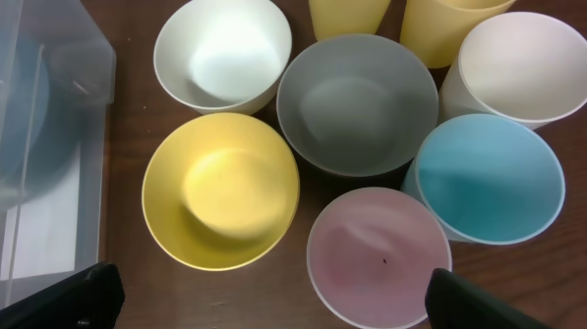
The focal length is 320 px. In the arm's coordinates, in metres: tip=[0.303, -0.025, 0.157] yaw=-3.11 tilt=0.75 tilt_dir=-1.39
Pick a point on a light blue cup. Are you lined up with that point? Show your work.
Light blue cup: at (485, 180)
Going straight down, the gripper lands at: (298, 282)
Gap right in the picture ≈ 0.139 m
Gap up in the picture ≈ 0.073 m
Picture right, in the arm's axes = (cos(yaw), sin(yaw)) = (cos(-3.11), sin(-3.11)) = (-1.000, -0.032)
Picture up, in the arm's axes = (-sin(yaw), cos(yaw)) = (0.032, -1.000)
Move = gap right × picture right + gap up × picture up = 0.139 × (-1.000, -0.032) + 0.073 × (0.032, -1.000) = (-0.137, -0.077) m
Goal = tip + move = (0.303, -0.025) + (-0.137, -0.077) = (0.166, -0.102) m
Length of the move = √((-0.137)² + (-0.077)²) = 0.157 m
Lined up (within 0.02 m)? 0.157 ≥ 0.02, so no
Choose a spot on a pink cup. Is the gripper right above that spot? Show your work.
Pink cup: at (378, 246)
Going straight down, the gripper lands at: (298, 282)
Gap right in the picture ≈ 0.063 m
Gap up in the picture ≈ 0.028 m
Picture right, in the arm's axes = (cos(yaw), sin(yaw)) = (cos(-3.11), sin(-3.11)) = (-1.000, -0.032)
Picture up, in the arm's axes = (-sin(yaw), cos(yaw)) = (0.032, -1.000)
Move = gap right × picture right + gap up × picture up = 0.063 × (-1.000, -0.032) + 0.028 × (0.032, -1.000) = (-0.062, -0.030) m
Goal = tip + move = (0.303, -0.025) + (-0.062, -0.030) = (0.241, -0.055) m
Length of the move = √((-0.062)² + (-0.030)²) = 0.069 m
Lined up (within 0.02 m)? 0.069 ≥ 0.02, so no
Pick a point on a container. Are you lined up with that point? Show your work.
Container: at (41, 87)
Going straight down, the gripper lands at: (298, 282)
Gap right in the picture ≈ -0.168 m
Gap up in the picture ≈ 0.126 m
Picture right, in the arm's axes = (cos(yaw), sin(yaw)) = (cos(-3.11), sin(-3.11)) = (-1.000, -0.032)
Picture up, in the arm's axes = (-sin(yaw), cos(yaw)) = (0.032, -1.000)
Move = gap right × picture right + gap up × picture up = -0.168 × (-1.000, -0.032) + 0.126 × (0.032, -1.000) = (0.172, -0.121) m
Goal = tip + move = (0.303, -0.025) + (0.172, -0.121) = (0.475, -0.146) m
Length of the move = √(0.172² + (-0.121)²) = 0.210 m
Lined up (within 0.02 m)? 0.210 ≥ 0.02, so no
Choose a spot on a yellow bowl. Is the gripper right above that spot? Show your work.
Yellow bowl: at (220, 191)
Going straight down, the gripper lands at: (298, 282)
Gap right in the picture ≈ -0.066 m
Gap up in the picture ≈ 0.075 m
Picture right, in the arm's axes = (cos(yaw), sin(yaw)) = (cos(-3.11), sin(-3.11)) = (-1.000, -0.032)
Picture up, in the arm's axes = (-sin(yaw), cos(yaw)) = (0.032, -1.000)
Move = gap right × picture right + gap up × picture up = -0.066 × (-1.000, -0.032) + 0.075 × (0.032, -1.000) = (0.068, -0.073) m
Goal = tip + move = (0.303, -0.025) + (0.068, -0.073) = (0.371, -0.098) m
Length of the move = √(0.068² + (-0.073)²) = 0.100 m
Lined up (within 0.02 m)? 0.100 ≥ 0.02, so no
